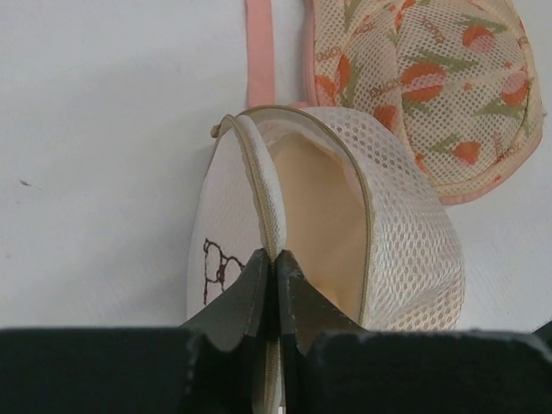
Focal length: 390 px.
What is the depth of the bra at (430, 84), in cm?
28.3
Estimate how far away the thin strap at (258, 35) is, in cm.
30.0
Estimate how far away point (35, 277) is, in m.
0.27
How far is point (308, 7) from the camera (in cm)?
30.7
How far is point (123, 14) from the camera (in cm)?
29.3
